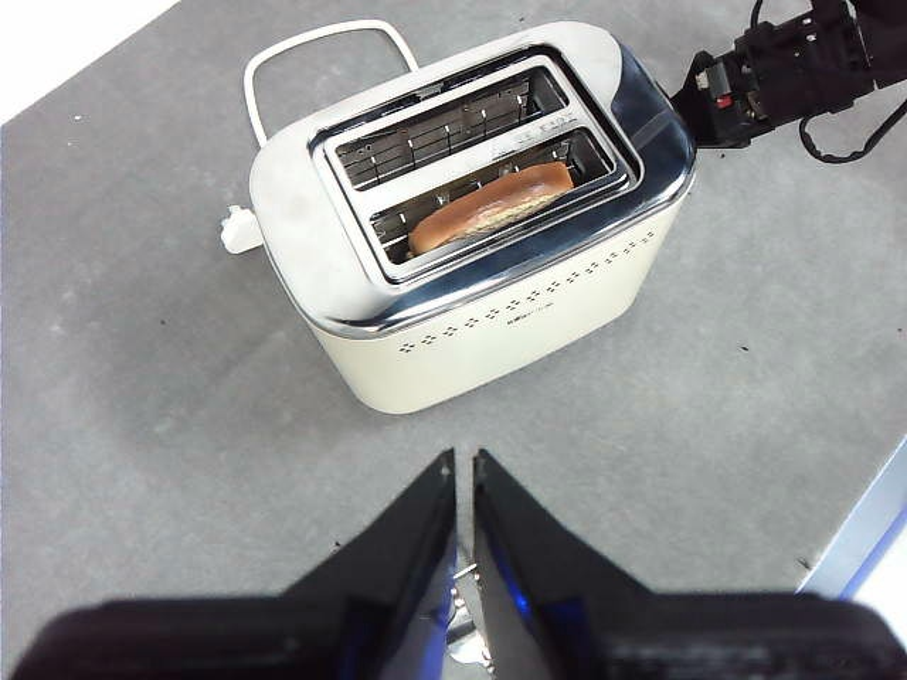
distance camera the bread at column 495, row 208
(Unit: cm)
35.6
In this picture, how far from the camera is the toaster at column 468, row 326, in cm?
37.5
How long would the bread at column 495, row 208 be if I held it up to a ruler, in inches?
4.0
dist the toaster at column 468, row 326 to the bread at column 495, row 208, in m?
0.069
